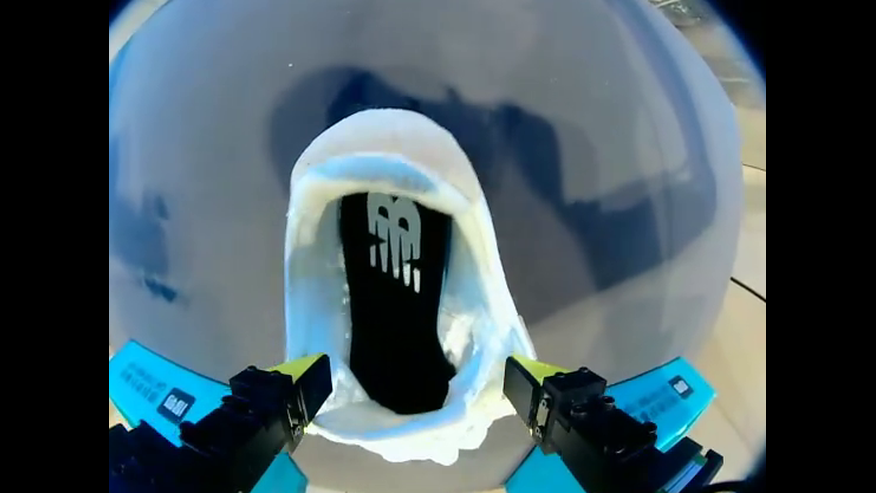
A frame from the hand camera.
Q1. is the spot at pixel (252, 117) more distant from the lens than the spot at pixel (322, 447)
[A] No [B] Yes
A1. [A] No

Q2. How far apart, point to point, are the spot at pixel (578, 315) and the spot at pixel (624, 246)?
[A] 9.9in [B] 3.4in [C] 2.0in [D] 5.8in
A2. [B] 3.4in

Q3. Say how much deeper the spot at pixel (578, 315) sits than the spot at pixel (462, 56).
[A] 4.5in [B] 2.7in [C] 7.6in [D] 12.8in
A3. [B] 2.7in

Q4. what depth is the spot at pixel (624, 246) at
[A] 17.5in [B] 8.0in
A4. [B] 8.0in

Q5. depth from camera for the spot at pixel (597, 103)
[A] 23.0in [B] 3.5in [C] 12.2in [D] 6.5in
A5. [D] 6.5in

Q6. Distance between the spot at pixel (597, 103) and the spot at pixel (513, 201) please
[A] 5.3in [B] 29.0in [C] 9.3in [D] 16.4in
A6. [A] 5.3in

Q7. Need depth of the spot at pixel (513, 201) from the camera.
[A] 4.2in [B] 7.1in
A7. [B] 7.1in

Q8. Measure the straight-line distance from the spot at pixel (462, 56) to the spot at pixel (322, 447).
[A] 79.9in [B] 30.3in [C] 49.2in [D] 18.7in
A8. [D] 18.7in

